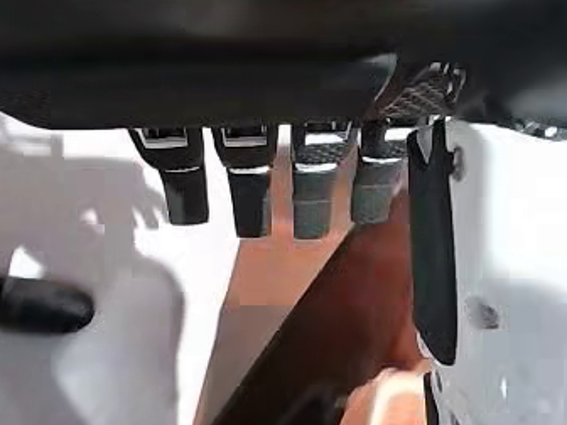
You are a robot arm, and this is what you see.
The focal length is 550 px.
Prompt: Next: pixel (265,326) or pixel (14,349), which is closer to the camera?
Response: Pixel (14,349).

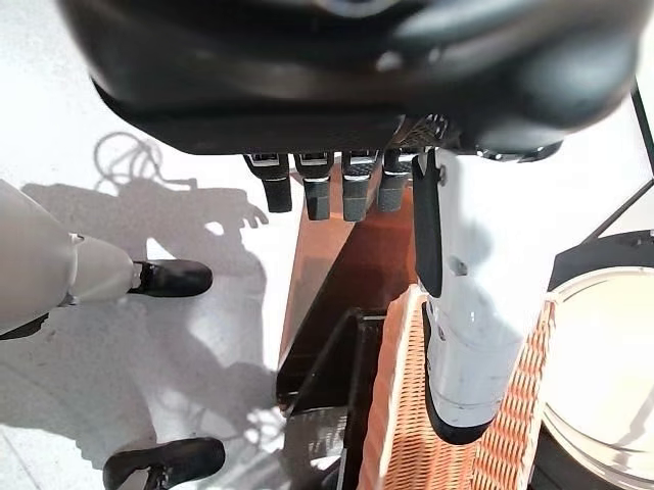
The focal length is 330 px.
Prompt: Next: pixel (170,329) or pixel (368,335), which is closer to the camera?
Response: Pixel (368,335).

